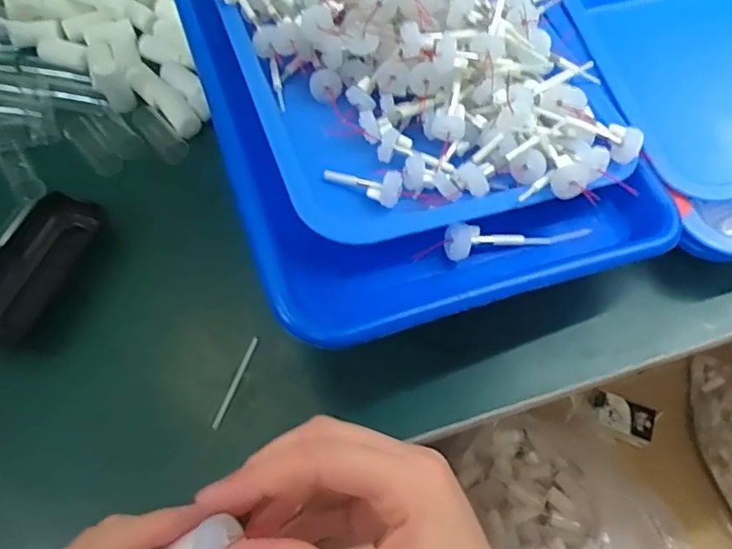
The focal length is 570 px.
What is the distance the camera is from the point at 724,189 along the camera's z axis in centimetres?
38.3

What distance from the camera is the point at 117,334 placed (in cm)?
40.5

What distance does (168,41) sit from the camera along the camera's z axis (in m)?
0.493

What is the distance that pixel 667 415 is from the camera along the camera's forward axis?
1013 mm

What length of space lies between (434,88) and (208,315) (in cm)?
25.4

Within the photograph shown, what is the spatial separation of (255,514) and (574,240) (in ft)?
0.800

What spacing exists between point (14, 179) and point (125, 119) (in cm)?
9.0

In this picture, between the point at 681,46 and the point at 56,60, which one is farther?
the point at 56,60

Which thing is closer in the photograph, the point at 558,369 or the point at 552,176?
the point at 552,176

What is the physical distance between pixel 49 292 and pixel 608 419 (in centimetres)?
93.8

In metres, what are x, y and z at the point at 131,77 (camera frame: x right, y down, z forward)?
(-0.190, -0.160, 0.461)

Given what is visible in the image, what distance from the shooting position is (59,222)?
400 millimetres

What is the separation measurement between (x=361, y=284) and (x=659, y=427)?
90.2cm

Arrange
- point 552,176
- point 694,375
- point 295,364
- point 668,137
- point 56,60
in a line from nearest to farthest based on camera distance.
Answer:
point 552,176
point 295,364
point 668,137
point 56,60
point 694,375

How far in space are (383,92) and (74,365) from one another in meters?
0.275

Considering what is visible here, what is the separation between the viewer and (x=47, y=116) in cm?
45.1

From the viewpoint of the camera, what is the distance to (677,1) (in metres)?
0.448

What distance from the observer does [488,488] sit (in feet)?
2.476

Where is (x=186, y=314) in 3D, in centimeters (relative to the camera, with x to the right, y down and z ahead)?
(-14.4, 3.2, 45.5)

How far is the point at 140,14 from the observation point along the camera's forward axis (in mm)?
489

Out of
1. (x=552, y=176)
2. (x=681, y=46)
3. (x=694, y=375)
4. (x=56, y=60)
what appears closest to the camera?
(x=552, y=176)

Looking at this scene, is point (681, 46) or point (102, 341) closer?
point (102, 341)

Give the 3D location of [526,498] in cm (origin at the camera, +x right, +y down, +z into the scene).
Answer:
(22.1, 30.9, 78.0)
